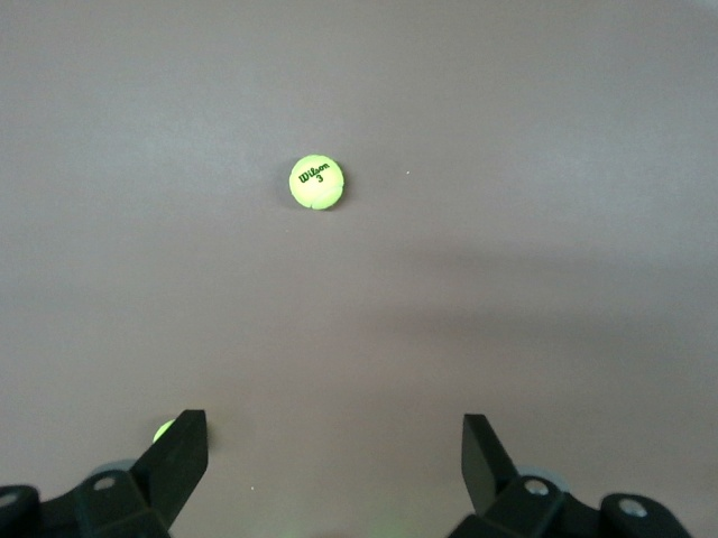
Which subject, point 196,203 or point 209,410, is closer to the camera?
point 196,203

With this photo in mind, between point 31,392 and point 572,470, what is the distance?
833 millimetres

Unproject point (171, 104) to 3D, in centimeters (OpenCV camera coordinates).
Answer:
(-25.4, -22.5, 57.3)

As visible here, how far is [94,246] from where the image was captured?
604 mm

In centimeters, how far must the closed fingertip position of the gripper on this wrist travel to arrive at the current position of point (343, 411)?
51.2

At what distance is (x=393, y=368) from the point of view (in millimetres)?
643

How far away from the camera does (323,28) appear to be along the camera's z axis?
560mm

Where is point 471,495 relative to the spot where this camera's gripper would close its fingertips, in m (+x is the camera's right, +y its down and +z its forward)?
(0.050, 0.018, -0.008)

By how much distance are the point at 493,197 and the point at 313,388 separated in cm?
37.8

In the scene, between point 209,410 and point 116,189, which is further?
point 209,410

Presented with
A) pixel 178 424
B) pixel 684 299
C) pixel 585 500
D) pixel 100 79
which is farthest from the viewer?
pixel 585 500

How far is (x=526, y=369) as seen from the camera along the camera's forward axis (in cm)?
64.7

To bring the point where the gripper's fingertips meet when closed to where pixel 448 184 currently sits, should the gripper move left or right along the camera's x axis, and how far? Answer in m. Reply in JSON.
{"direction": "right", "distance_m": 0.128}

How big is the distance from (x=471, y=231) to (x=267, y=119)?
1.042 feet

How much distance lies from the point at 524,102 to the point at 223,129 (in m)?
0.41

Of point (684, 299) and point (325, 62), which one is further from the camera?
point (684, 299)

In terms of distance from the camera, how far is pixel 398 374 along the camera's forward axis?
0.65 metres

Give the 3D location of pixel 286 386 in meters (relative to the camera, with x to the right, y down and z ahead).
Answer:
(-0.113, 0.167, 0.646)

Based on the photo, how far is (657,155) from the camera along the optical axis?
596 mm

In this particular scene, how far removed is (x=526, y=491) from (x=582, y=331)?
1.997ft

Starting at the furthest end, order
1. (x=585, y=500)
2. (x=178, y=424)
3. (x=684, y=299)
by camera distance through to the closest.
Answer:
1. (x=585, y=500)
2. (x=684, y=299)
3. (x=178, y=424)

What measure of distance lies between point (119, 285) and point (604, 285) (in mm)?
696

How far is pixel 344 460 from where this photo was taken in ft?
2.19

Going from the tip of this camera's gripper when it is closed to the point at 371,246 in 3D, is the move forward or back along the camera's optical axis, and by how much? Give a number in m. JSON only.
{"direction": "forward", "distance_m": 0.447}

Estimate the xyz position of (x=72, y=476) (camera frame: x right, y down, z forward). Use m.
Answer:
(-0.448, 0.314, 0.665)

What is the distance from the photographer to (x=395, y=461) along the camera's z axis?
0.67 m

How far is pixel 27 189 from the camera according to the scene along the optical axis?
58.9cm
